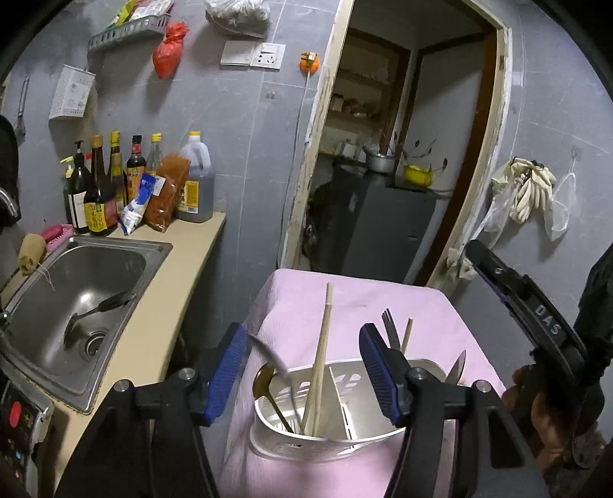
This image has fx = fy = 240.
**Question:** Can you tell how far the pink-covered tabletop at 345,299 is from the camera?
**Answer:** 462 mm

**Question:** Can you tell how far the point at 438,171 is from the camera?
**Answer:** 1200 mm

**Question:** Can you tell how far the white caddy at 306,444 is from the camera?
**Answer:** 145 mm

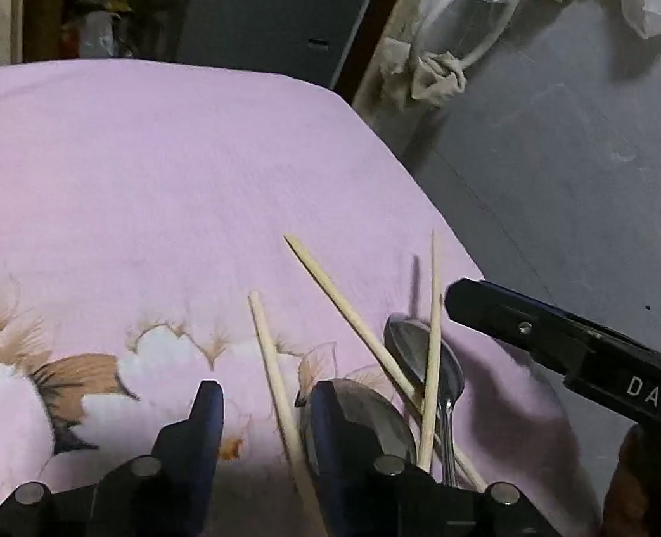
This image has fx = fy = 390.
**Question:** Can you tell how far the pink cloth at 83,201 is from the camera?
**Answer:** 148 mm

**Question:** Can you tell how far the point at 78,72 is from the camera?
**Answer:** 218 mm

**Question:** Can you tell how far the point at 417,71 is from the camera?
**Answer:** 607 mm

